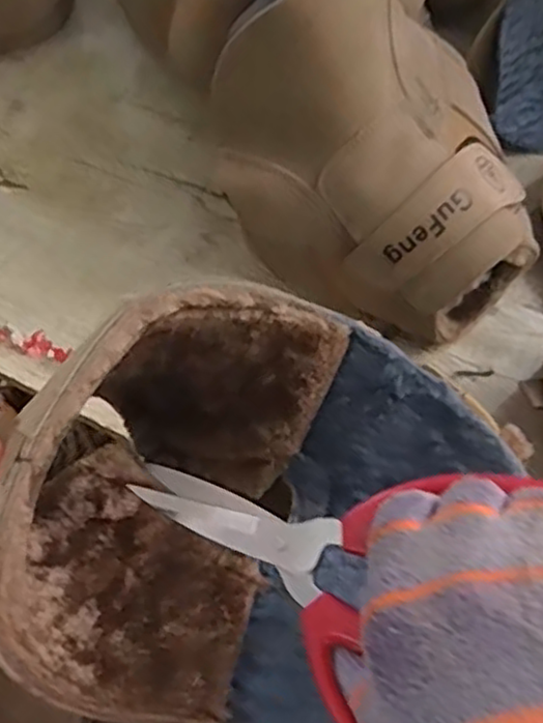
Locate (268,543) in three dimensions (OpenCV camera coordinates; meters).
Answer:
(-0.002, 0.068, 0.264)

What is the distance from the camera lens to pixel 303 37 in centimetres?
39.2

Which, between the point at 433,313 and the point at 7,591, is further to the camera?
the point at 433,313

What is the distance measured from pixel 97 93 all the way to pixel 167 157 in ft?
0.324

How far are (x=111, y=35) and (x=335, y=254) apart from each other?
35.9 centimetres

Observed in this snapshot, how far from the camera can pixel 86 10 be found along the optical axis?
69.2 centimetres

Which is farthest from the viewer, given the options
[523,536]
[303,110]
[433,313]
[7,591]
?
[433,313]

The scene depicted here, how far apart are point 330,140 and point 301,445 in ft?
0.662

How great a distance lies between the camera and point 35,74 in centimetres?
64.7

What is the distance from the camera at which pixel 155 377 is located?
344 mm

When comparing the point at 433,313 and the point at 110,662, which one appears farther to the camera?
the point at 433,313

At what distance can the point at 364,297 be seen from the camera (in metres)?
0.478

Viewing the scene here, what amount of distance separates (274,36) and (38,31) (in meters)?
0.356

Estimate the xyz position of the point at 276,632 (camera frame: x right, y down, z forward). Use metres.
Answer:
(0.001, 0.108, 0.282)

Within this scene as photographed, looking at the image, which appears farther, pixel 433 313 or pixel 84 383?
pixel 433 313

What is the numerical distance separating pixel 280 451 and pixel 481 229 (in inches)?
8.32

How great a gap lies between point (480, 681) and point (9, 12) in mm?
632

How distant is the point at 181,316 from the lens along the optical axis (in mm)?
295

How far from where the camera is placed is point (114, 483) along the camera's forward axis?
0.321 metres

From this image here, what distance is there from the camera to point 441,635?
18.4cm

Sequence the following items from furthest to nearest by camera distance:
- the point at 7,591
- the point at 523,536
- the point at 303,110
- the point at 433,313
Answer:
the point at 433,313
the point at 303,110
the point at 7,591
the point at 523,536

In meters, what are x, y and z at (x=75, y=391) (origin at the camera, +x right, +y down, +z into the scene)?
(-0.074, 0.012, 0.266)

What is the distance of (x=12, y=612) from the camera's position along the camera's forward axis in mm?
260
